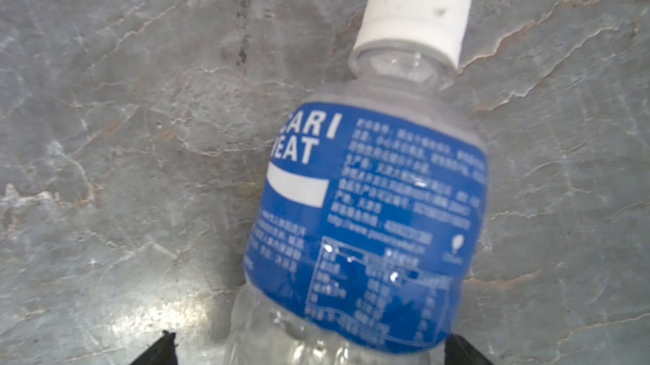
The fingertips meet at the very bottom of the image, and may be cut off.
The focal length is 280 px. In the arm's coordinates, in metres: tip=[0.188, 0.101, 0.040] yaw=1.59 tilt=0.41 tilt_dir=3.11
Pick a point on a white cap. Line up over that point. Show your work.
White cap: pixel (419, 3)
Spot straight below the gripper: (305, 307)
Offset right in the image ≈ 0.030 m
Offset up in the image ≈ 0.098 m
Image right, in the arm's axes = (cos(yaw), sin(yaw)) = (cos(1.59), sin(1.59)) = (-0.019, 1.000)
Image up, in the arm's axes = (-sin(yaw), cos(yaw)) = (-1.000, -0.019)
Move = offset right × image right + offset up × image up = 0.030 × (-0.019, 1.000) + 0.098 × (-1.000, -0.019) = (-0.099, 0.028) m
Goal = tip + move = (0.188, 0.101) + (-0.099, 0.028) = (0.089, 0.129) m
Length of the move = √((-0.099)² + 0.028²) = 0.103 m
Lined up to begin with (within 0.02 m)? 0.103 ≥ 0.02, so no
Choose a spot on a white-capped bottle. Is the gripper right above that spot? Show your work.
White-capped bottle: pixel (368, 225)
Spot straight below the gripper: (305, 307)
Offset right in the image ≈ 0.013 m
Offset up in the image ≈ 0.045 m
Image right, in the arm's axes = (cos(yaw), sin(yaw)) = (cos(1.59), sin(1.59)) = (-0.019, 1.000)
Image up, in the arm's axes = (-sin(yaw), cos(yaw)) = (-1.000, -0.019)
Move = offset right × image right + offset up × image up = 0.013 × (-0.019, 1.000) + 0.045 × (-1.000, -0.019) = (-0.045, 0.012) m
Goal = tip + move = (0.188, 0.101) + (-0.045, 0.012) = (0.143, 0.113) m
Length of the move = √((-0.045)² + 0.012²) = 0.047 m
Lined up (within 0.02 m)? 0.047 ≥ 0.02, so no
